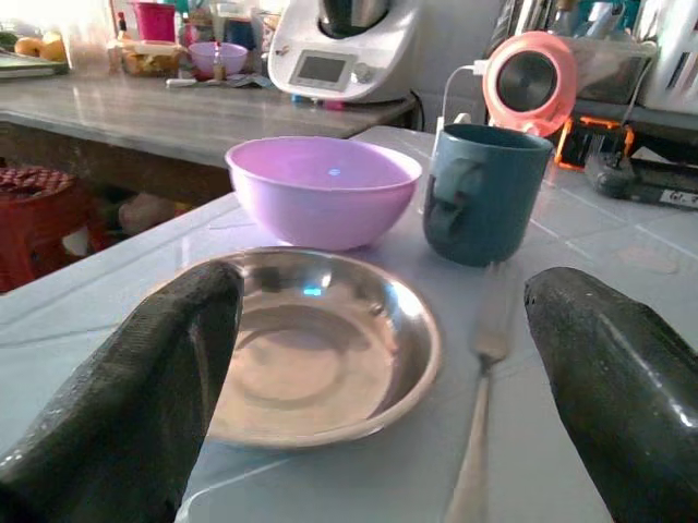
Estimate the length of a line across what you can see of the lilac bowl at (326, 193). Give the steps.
Real size ≈ 12.2 cm
Edge pixels: (232, 182), (408, 203)
Size in pixels = √((408 − 232)² + (203 − 182)²) = 177 px
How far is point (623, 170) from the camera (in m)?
0.52
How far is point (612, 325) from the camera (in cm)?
7.0
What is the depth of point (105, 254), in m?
0.31
